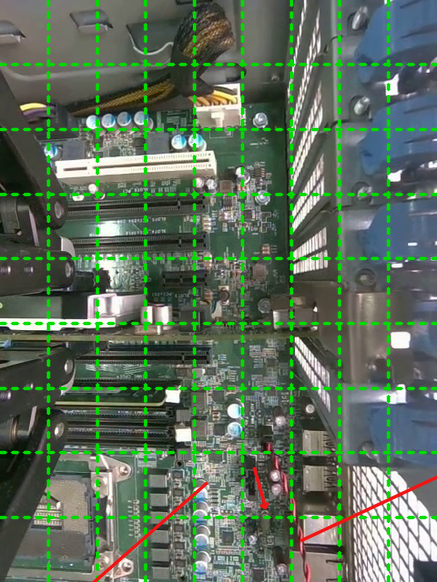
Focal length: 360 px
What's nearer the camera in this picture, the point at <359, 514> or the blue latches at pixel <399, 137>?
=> The blue latches at pixel <399, 137>
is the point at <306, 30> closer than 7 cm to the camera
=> No
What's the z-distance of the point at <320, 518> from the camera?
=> Roughly 16.6 cm
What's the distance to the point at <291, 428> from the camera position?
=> Roughly 19.4 cm
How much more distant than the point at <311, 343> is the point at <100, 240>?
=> Roughly 6.7 cm
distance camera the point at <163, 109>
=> Roughly 19.6 cm
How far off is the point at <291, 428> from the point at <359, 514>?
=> Roughly 5.3 cm
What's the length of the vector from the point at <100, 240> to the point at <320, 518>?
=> Roughly 18.1 cm
